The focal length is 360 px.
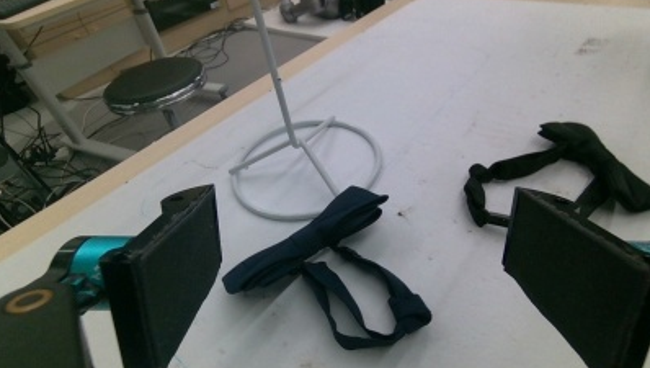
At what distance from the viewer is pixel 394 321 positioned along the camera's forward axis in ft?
0.680

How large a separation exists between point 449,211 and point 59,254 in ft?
0.785

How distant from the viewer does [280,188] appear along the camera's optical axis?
1.010 feet

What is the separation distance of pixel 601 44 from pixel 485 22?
150mm

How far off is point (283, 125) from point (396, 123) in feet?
0.390

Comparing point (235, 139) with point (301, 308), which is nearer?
point (301, 308)

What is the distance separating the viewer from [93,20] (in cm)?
162.6

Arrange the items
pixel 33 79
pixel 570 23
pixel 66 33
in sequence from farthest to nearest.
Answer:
pixel 66 33 > pixel 33 79 > pixel 570 23

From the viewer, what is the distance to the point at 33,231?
1.119ft

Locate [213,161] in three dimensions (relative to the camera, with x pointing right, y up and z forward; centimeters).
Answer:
(-11.1, 2.3, 35.3)

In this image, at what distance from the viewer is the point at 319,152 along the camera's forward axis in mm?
338

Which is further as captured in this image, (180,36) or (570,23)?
(180,36)

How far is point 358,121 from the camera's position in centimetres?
36.6

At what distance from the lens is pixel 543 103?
0.344 m

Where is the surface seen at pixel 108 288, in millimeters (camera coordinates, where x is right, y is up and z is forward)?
(-38, -18, 61)

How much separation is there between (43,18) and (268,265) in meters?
1.224

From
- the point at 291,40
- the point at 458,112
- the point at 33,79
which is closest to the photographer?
the point at 458,112

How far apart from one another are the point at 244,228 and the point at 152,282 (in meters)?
0.218

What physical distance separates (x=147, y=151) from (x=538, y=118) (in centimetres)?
42.1

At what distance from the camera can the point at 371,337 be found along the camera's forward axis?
19.9 centimetres

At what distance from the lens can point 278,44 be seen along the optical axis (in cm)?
225.1

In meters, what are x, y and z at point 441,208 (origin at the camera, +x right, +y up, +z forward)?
(0.088, -0.018, 0.266)

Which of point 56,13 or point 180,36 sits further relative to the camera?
point 180,36
